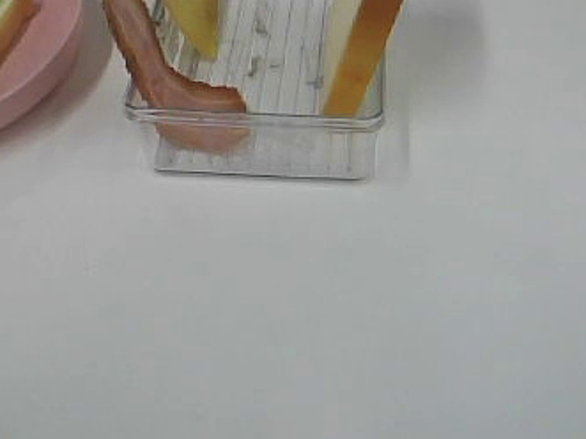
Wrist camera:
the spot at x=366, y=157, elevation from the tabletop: 0.017 metres.
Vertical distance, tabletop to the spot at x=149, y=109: 0.047 metres.
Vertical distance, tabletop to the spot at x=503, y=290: 0.000 metres.
